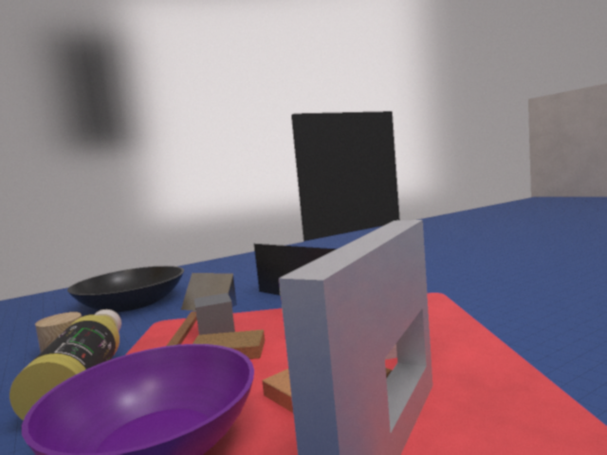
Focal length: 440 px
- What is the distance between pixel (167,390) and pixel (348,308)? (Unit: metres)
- 0.199 meters
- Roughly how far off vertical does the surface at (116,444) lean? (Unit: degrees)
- 89 degrees
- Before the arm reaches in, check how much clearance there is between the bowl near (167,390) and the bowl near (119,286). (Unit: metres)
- 0.233 meters
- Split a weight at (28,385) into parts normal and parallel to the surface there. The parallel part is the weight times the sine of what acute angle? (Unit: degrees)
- 90 degrees
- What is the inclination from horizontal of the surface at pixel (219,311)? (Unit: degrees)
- 90 degrees
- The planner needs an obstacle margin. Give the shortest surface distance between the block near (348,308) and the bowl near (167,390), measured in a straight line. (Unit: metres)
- 0.058 meters
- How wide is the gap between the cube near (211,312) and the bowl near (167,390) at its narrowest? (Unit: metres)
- 0.105 meters
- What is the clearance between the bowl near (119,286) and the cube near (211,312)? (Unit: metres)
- 0.112 meters
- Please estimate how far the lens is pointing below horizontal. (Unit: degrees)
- 8 degrees
